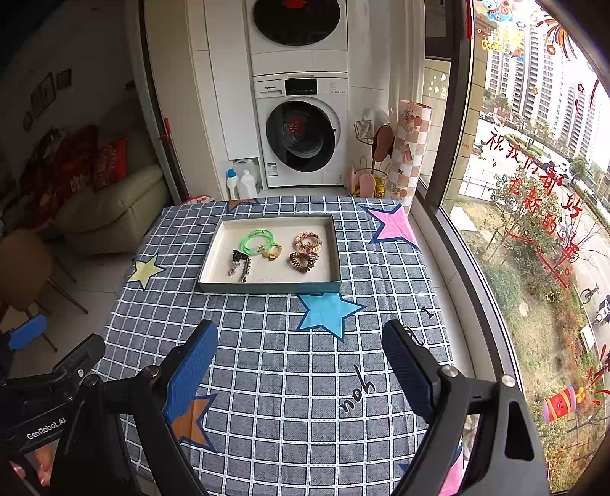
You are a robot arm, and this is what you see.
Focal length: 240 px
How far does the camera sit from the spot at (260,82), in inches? It's 44.2 inches away.
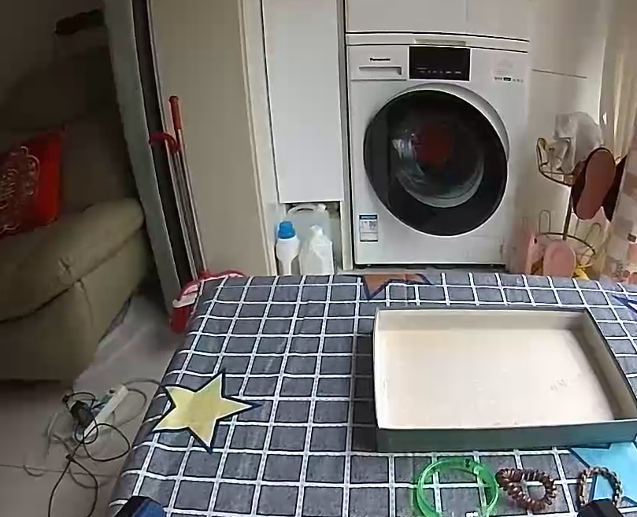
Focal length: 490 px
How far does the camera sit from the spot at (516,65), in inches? It's 55.6 inches away.
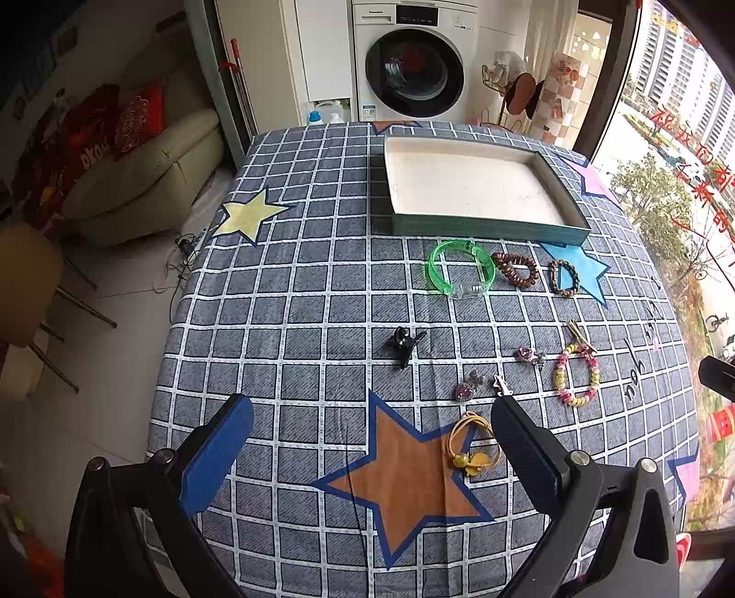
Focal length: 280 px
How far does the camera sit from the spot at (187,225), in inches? It's 45.0 inches away.
